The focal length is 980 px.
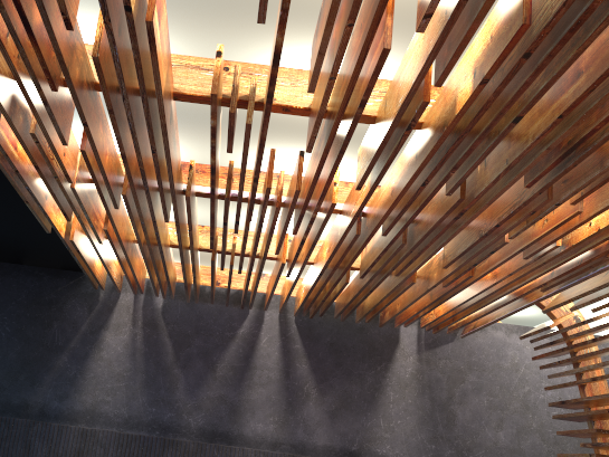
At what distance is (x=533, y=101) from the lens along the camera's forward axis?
340 cm

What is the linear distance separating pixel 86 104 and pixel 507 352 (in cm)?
598

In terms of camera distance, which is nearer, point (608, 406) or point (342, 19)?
point (342, 19)

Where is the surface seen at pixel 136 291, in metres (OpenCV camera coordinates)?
(-1.51, 0.56, 8.83)

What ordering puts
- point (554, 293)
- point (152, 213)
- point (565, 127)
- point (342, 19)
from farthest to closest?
point (554, 293)
point (152, 213)
point (565, 127)
point (342, 19)

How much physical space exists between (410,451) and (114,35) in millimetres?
6361

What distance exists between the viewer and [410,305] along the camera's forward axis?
25.2ft

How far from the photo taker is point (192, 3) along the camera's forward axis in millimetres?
4354

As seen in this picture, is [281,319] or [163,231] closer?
[163,231]

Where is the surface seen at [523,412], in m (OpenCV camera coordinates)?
(1.90, 1.59, 9.00)

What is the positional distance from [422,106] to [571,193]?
1.17 m

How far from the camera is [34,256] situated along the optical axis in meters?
8.28

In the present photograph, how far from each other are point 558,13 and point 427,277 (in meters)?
4.38

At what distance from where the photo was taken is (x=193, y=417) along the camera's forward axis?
8.72m

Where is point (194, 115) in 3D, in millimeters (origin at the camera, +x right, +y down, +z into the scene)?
(-661, -680, 5858)

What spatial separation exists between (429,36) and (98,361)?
20.6 feet

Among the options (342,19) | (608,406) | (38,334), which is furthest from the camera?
(38,334)

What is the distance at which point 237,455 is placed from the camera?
341 inches

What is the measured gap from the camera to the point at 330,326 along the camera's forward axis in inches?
354

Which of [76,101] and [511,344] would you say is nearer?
[76,101]

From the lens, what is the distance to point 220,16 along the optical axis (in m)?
4.45

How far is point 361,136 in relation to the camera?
5944mm

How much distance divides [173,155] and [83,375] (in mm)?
4560
